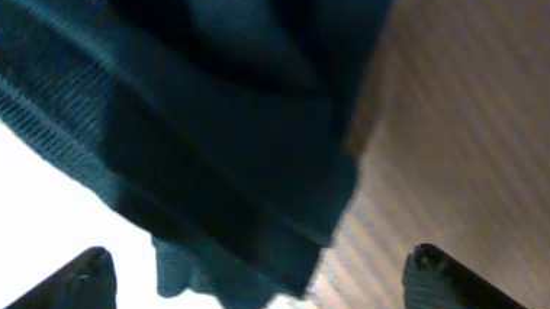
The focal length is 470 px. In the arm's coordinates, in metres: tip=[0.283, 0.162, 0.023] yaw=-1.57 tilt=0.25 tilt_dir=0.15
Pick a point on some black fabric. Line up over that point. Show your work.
Black fabric: pixel (153, 21)
Spot straight below the gripper: (258, 260)
Error right in the picture: about -0.022 m
Error up in the picture: about 0.049 m
Picture right, in the arm's axes = (cos(yaw), sin(yaw)) = (cos(-1.57), sin(-1.57)) = (0.001, -1.000)
Picture up, in the arm's axes = (-sin(yaw), cos(yaw)) = (1.000, 0.001)
Move = error right * picture right + error up * picture up = -0.022 * (0.001, -1.000) + 0.049 * (1.000, 0.001) = (0.049, 0.022) m
Goal = tip + move = (0.283, 0.162) + (0.049, 0.022) = (0.332, 0.184) m
Distance to move = sqrt(0.049^2 + 0.022^2) = 0.054 m
Lined up to begin with (within 0.02 m)? 0.054 >= 0.02, so no
